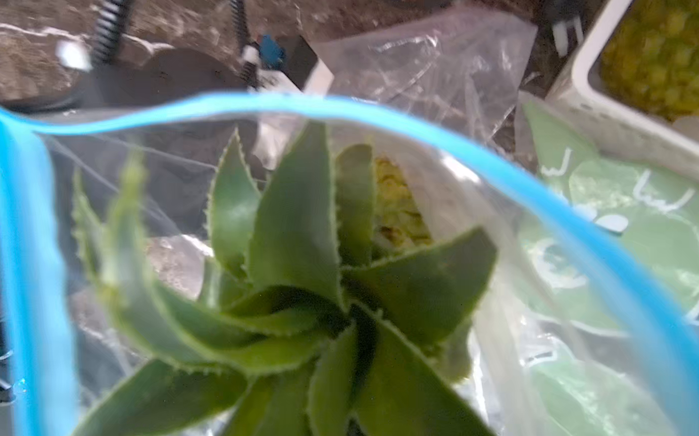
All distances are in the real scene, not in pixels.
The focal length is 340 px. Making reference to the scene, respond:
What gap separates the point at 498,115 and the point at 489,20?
82 mm

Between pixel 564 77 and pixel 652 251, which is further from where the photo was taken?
pixel 564 77

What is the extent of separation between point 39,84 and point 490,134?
52.7cm

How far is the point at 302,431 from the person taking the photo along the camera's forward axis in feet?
0.207

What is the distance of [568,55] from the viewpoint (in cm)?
31.2

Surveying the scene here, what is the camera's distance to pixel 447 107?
33.4 centimetres

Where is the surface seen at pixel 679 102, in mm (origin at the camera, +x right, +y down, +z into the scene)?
(232, -77, 269)

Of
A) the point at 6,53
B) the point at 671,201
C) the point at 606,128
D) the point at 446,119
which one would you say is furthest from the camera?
the point at 6,53

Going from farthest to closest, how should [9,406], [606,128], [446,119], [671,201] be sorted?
[9,406], [446,119], [606,128], [671,201]

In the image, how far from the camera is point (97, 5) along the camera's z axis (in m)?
0.362

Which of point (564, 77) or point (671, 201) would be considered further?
point (564, 77)

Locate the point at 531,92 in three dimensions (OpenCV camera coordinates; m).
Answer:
(0.163, -0.107, 0.327)

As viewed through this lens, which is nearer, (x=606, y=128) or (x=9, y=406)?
(x=606, y=128)

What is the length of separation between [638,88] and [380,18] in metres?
0.214

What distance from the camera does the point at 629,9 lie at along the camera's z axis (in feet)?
0.848

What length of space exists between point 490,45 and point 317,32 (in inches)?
6.50

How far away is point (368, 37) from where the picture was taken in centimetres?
33.7

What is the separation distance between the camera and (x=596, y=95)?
0.815 feet

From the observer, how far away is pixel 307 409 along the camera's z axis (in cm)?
6.3

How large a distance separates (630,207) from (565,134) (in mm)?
65

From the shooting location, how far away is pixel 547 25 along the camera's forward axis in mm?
321

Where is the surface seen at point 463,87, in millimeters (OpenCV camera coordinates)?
(105, -115, 332)

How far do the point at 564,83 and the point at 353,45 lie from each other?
183mm
